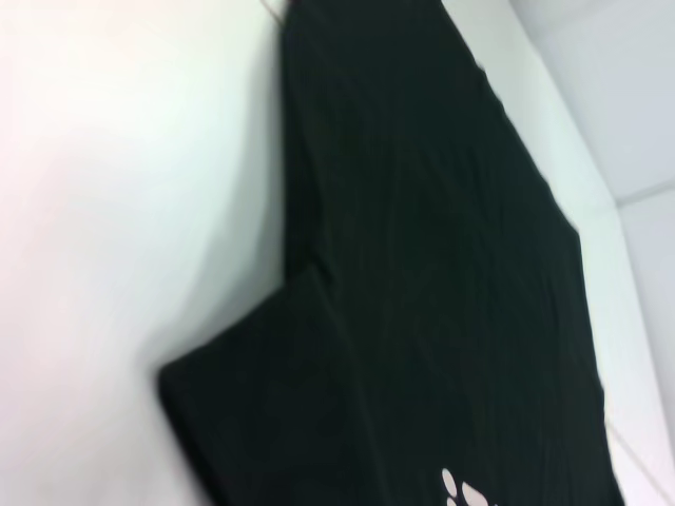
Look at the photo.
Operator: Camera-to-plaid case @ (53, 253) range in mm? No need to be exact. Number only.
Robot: No plaid case visible
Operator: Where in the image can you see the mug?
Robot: No mug in this image
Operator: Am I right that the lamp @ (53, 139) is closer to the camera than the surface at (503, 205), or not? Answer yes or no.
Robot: Lamp not found
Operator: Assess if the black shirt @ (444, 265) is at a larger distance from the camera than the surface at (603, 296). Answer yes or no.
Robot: No
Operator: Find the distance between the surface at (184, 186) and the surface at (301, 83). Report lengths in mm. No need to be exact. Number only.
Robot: 113
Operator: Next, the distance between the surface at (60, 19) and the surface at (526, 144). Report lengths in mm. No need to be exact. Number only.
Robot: 575
